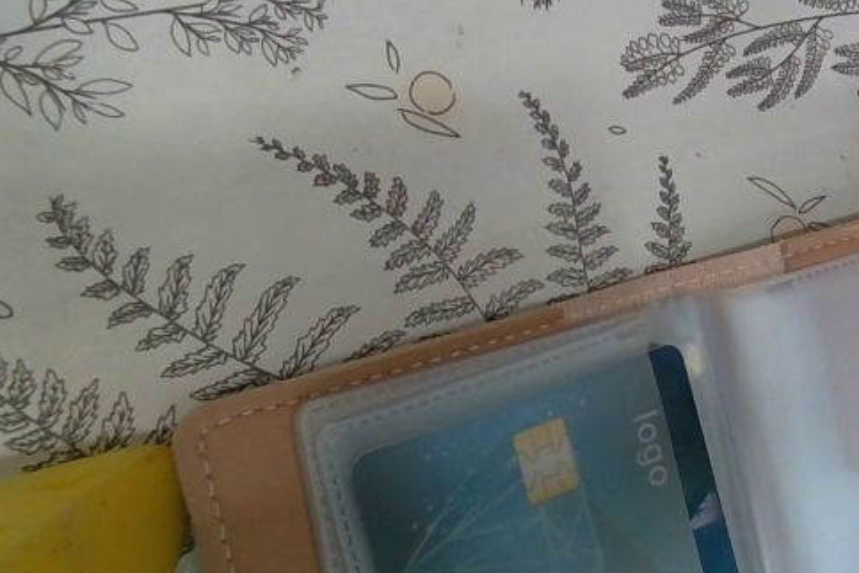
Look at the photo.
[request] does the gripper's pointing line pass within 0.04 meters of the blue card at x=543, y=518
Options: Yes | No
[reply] Yes
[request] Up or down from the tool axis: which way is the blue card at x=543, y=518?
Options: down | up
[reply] down
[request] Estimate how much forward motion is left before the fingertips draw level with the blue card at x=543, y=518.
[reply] 9 millimeters
